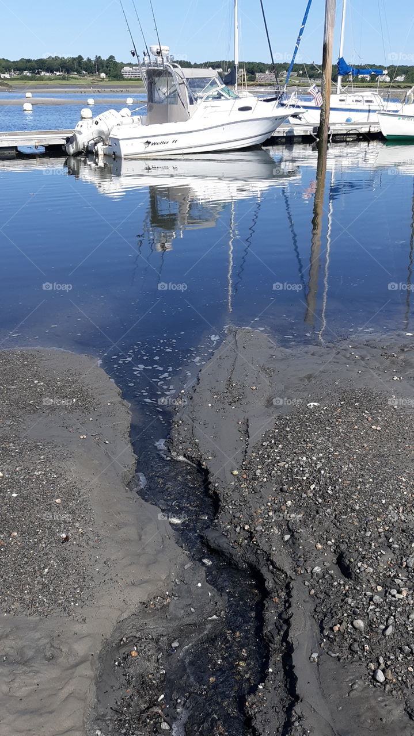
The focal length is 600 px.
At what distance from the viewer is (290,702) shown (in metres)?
4.12

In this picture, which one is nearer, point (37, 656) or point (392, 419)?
point (37, 656)

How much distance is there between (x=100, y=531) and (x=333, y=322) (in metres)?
6.54

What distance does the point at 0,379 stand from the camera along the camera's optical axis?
839 centimetres

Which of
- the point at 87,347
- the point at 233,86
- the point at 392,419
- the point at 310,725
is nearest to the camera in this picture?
the point at 310,725

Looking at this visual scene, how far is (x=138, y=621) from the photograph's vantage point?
4797 mm

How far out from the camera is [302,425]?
720 centimetres

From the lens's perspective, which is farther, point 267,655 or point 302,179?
point 302,179

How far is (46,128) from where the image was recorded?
49.2 m

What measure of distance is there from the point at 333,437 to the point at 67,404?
3416 millimetres

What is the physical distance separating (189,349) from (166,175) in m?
19.9

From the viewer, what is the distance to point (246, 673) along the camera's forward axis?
447 cm

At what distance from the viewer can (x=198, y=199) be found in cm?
2139

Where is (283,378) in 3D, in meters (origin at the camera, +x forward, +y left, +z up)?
(8.50, -1.09, -0.15)

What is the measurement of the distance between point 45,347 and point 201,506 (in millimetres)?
4689

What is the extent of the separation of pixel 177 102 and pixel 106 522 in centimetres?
3013

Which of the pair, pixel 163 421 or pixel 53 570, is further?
pixel 163 421

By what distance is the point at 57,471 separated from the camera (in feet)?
20.5

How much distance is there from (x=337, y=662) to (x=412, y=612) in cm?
72

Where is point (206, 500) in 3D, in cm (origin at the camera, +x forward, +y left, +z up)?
(635, 1, -141)

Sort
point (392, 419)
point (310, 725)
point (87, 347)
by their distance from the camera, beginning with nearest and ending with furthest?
1. point (310, 725)
2. point (392, 419)
3. point (87, 347)

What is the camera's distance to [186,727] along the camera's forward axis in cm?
411

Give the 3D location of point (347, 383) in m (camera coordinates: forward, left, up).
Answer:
(8.20, -1.93, -0.22)
